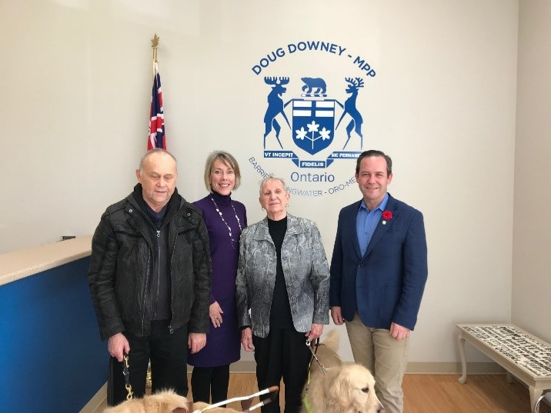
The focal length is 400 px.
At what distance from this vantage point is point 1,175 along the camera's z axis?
3350 millimetres

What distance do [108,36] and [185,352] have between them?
268 cm

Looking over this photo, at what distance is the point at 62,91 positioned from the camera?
333cm

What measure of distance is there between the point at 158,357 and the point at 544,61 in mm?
3343

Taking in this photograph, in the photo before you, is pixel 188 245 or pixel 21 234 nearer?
pixel 188 245

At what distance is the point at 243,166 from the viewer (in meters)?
3.40

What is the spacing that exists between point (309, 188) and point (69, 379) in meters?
2.19

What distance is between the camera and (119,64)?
3328mm

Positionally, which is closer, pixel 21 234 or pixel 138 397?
pixel 138 397

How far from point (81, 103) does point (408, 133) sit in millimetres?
2751

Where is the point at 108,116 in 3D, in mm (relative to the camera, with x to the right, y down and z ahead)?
(-1397, -752, 3352)

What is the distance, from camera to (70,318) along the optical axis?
2.48m

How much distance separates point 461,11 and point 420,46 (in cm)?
44

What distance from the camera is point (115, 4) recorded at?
10.8 feet

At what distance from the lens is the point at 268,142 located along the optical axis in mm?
3387

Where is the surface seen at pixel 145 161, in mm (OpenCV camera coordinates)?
(-581, -200, 1798)

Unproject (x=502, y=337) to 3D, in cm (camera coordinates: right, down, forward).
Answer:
(174, 101, 309)

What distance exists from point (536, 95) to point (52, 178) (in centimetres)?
395

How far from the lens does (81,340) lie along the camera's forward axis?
104 inches

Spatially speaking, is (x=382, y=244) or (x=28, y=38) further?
(x=28, y=38)

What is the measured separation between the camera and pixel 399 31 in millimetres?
3363
